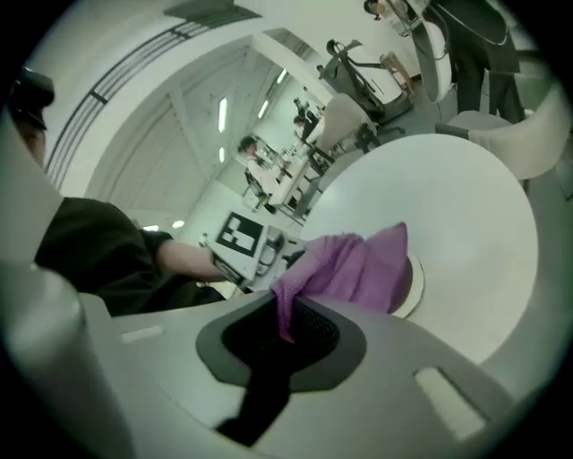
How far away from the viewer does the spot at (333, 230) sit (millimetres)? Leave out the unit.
343
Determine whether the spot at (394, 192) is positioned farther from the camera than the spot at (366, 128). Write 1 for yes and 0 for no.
0
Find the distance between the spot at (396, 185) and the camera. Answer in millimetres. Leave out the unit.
237
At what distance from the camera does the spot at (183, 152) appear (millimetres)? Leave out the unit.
2615
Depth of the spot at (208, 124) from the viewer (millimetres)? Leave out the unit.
2672
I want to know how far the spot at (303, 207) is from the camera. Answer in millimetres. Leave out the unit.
1872
